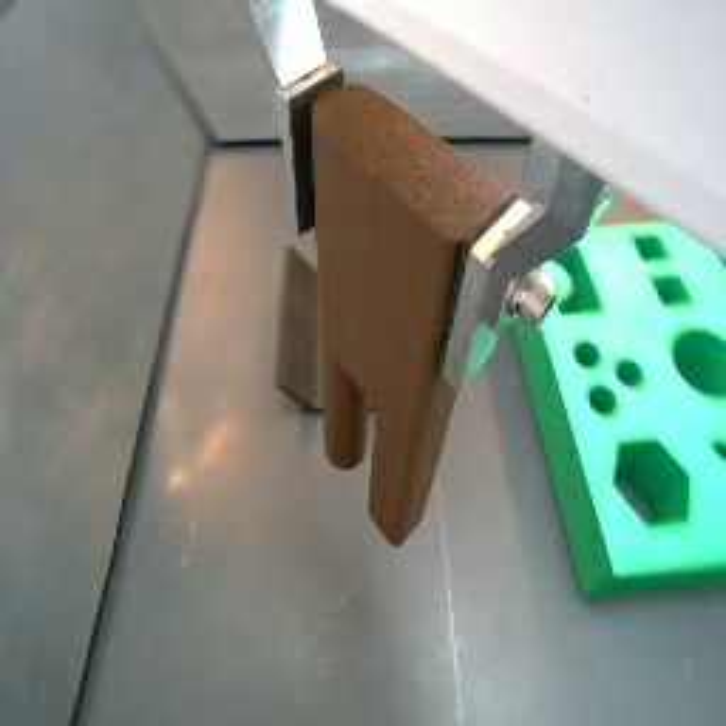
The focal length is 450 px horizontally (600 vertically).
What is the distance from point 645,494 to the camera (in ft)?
1.115

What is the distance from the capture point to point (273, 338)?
42.3 cm

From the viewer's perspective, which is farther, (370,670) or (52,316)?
(52,316)

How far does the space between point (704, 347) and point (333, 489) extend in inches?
12.48

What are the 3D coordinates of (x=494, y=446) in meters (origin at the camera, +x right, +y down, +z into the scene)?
(0.117, 0.050, 0.369)

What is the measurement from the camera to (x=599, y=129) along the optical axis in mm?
68

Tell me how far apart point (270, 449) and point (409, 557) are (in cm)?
13.1

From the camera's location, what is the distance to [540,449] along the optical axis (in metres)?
0.367

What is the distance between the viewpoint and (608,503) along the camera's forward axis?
0.293 m

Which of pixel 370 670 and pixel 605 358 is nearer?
pixel 370 670

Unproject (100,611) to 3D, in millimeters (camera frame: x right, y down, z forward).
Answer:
(-183, 133, 316)

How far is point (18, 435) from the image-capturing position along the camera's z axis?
309 millimetres

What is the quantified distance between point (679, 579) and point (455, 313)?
0.927 ft

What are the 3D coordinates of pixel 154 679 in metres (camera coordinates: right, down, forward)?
(-0.136, 0.160, 0.299)

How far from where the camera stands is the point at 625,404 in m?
0.326

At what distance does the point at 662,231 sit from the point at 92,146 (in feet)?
1.782

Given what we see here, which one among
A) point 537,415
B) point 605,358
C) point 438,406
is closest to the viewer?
point 438,406

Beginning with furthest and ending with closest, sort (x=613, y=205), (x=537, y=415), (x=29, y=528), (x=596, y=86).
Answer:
(x=613, y=205), (x=537, y=415), (x=29, y=528), (x=596, y=86)

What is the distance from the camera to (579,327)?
357 millimetres

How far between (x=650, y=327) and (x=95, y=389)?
0.451m

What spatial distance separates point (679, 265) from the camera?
385 millimetres

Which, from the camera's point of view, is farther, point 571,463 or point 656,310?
point 656,310

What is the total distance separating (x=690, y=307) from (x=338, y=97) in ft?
1.195
